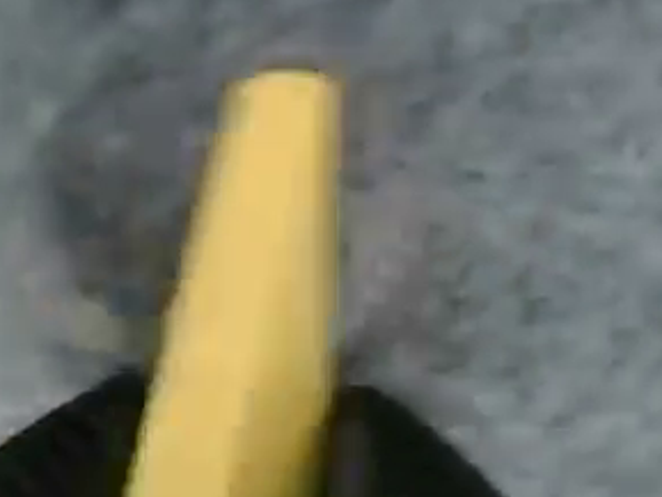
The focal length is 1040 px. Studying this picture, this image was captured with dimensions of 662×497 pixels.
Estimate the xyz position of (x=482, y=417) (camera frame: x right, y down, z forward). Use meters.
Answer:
(0.017, 0.019, 0.120)

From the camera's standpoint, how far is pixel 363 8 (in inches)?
3.72

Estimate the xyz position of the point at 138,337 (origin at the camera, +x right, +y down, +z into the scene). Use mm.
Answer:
(-21, 10, 115)

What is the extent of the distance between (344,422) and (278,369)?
0.015m

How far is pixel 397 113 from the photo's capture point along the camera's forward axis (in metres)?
0.100

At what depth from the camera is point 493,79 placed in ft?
0.323

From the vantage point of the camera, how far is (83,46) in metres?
0.096

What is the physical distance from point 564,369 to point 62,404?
2.20 inches

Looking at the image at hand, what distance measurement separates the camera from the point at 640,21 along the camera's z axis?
0.096 meters

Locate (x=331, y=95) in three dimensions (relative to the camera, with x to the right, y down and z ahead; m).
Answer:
(0.000, -0.015, 0.099)

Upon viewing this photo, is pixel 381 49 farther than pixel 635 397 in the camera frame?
No

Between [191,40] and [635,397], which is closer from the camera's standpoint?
[191,40]

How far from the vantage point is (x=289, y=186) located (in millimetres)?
102

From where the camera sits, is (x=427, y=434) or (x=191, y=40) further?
(x=427, y=434)

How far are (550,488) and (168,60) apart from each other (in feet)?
0.223

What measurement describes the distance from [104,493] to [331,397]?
0.093 feet

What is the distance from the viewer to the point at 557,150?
10.2 centimetres

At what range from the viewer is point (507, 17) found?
95 mm

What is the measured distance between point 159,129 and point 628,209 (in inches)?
1.83

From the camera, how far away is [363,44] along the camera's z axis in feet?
0.316
